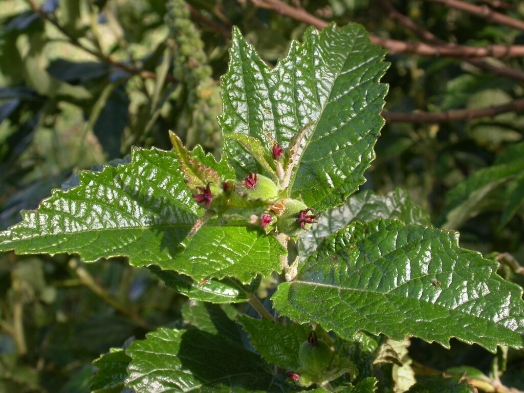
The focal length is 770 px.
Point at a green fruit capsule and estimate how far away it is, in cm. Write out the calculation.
Pixel: (314, 354)
Edge pixels: (313, 331), (315, 374)
Span in the image = √((315 - 313)² + (374 - 331)²) = 43 px
True span ≈ 1.4 cm
Depth = focal length × true span / span in the image = 770 × 1.4 / 43 = 25.1 cm
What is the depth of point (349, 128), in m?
0.265
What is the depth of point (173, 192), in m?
0.257
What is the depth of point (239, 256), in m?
0.249
